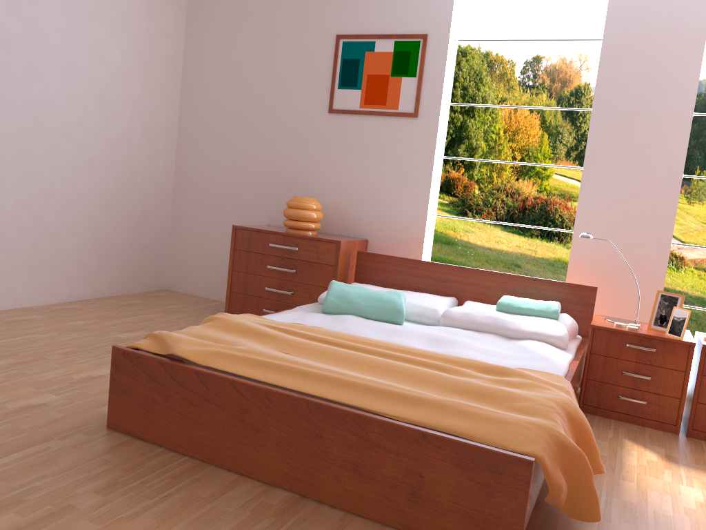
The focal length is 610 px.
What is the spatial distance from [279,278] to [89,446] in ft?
6.73

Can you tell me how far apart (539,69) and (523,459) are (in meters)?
4.78

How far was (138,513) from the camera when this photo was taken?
163 centimetres

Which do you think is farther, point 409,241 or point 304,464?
point 409,241

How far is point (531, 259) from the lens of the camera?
568cm

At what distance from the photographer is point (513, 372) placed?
6.98ft

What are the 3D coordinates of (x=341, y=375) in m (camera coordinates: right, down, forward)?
(-0.04, 0.35, 1.93)

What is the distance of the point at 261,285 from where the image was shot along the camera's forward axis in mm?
3996

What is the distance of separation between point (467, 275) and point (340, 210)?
3.47 feet

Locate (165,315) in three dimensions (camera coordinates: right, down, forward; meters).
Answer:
(-1.21, 0.33, 3.95)

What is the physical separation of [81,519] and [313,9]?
11.7 ft

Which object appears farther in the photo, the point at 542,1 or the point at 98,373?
the point at 542,1

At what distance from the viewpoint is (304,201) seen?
13.0 ft

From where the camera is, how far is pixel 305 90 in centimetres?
424

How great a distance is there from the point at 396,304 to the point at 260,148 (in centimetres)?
197

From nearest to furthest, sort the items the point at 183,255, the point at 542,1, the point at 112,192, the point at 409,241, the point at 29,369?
the point at 29,369 < the point at 409,241 < the point at 112,192 < the point at 183,255 < the point at 542,1

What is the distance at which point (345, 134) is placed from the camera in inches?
163

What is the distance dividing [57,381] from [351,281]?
191 centimetres

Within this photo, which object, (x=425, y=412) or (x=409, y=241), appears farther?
(x=409, y=241)

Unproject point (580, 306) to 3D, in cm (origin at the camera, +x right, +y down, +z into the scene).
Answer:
(124, 22, 332)

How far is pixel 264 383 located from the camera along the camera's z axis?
191cm

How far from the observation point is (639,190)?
3394 millimetres

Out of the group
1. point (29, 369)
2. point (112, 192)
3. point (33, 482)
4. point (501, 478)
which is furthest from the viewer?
point (112, 192)
